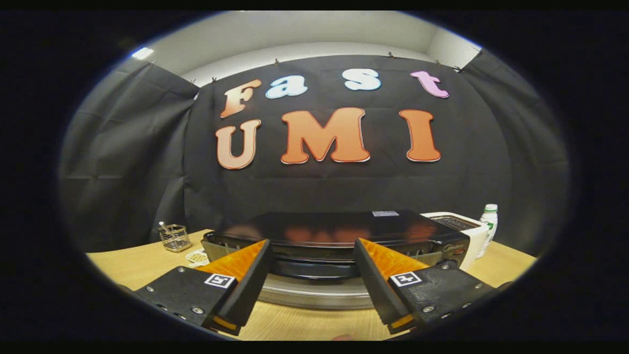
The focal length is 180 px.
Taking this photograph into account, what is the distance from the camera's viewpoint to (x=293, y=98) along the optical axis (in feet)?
2.637

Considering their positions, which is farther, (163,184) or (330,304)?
(163,184)

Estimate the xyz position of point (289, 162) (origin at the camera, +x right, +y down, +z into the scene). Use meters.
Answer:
(-0.114, -0.078, 0.794)

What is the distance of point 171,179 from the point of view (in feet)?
2.756

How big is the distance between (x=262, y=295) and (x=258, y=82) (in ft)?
3.635

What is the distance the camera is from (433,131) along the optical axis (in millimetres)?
648

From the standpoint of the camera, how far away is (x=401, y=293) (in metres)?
0.059

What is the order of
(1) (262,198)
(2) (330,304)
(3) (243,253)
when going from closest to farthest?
(3) (243,253) < (2) (330,304) < (1) (262,198)

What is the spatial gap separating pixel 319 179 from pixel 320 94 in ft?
1.559

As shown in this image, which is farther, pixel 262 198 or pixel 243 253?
pixel 262 198

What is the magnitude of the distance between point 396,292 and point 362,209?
2.215 ft

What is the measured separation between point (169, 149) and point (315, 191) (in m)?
0.974

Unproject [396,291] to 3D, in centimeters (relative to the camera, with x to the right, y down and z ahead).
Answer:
(4.3, 6.7, 6.5)

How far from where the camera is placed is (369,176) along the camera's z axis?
0.714m

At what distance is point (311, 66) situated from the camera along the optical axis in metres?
0.794

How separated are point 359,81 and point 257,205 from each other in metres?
0.874

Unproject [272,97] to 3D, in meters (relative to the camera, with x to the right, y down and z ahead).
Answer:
(-0.224, -0.488, 0.834)

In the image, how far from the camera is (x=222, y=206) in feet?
2.926

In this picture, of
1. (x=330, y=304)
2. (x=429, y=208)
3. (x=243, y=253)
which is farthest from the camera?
(x=429, y=208)

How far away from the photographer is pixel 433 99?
0.648m

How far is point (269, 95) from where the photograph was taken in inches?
33.01

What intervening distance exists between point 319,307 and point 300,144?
0.712m

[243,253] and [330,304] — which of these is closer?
[243,253]
